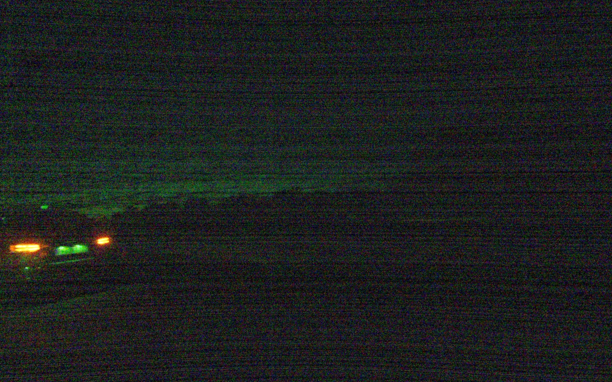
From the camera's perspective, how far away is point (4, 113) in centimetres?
4302

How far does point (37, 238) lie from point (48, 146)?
3712cm

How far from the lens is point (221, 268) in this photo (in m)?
8.81

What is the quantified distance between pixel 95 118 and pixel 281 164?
877 inches

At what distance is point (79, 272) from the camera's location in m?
4.96

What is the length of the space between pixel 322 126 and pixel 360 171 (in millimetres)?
3989

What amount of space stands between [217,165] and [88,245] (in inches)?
686

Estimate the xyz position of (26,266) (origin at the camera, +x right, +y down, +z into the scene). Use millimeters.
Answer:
(-4012, 1045, 4828)

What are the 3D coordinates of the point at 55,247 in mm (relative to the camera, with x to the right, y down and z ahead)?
(-3609, 780, 4867)

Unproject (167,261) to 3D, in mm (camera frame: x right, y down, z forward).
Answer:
(-3925, 1915, 9624)

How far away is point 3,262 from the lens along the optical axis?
203 inches

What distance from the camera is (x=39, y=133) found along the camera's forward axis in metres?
37.0

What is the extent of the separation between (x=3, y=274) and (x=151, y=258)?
16.2 feet

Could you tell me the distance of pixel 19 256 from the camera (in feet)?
16.2

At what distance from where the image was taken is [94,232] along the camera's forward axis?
17.7ft

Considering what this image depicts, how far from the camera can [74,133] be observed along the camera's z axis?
112ft

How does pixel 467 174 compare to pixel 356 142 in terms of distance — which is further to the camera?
pixel 467 174

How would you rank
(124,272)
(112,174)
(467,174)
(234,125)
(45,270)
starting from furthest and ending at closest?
(467,174)
(112,174)
(234,125)
(124,272)
(45,270)

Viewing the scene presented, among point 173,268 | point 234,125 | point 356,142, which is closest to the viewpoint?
point 173,268

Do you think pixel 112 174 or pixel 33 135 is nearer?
pixel 112 174

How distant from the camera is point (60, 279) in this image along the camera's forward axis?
4.72 meters

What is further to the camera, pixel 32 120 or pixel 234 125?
pixel 32 120

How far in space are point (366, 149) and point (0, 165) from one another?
51711 millimetres
